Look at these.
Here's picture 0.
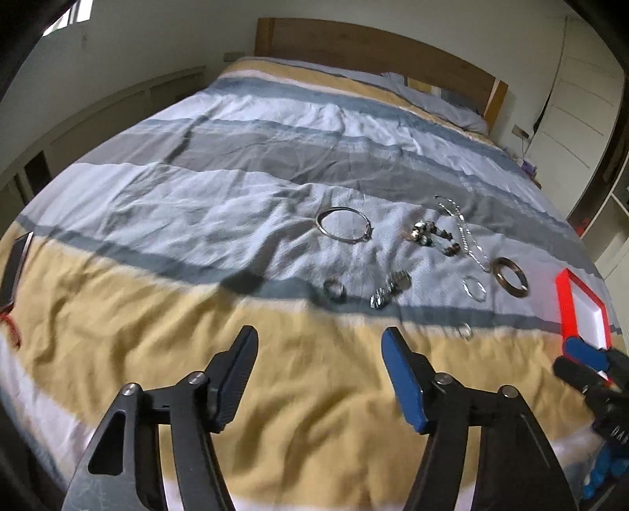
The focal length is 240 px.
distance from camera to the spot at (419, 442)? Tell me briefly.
5.4 inches, roughly.
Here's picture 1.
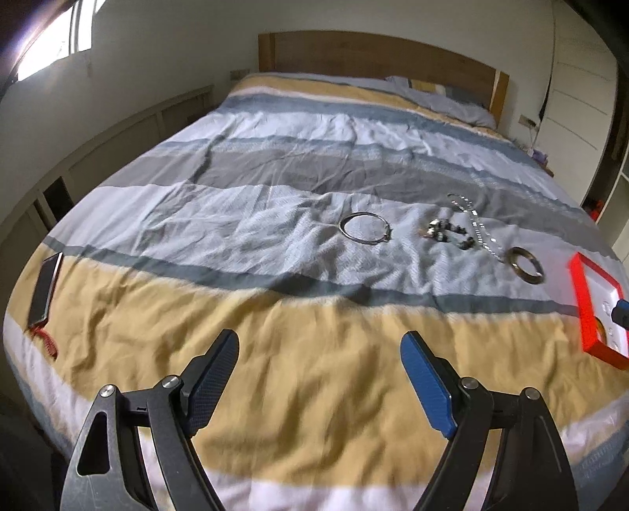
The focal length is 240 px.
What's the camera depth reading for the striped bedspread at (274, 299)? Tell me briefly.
9.2 inches from the camera.
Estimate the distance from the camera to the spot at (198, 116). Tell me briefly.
55.7 inches or so.
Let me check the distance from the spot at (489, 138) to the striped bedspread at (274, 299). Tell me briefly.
Roughly 52.6 inches.
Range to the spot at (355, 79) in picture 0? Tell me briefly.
Somewhere near 41.1 inches.
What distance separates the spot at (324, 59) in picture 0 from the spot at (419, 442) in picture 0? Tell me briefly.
72.6 inches or so.
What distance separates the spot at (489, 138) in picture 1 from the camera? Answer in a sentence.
Its depth is about 35.1 inches.
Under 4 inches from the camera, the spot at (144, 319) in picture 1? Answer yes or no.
No
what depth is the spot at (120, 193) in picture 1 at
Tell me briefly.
Close to 14.5 inches.
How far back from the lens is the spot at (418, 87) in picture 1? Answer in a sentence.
The depth is 46.7 inches.
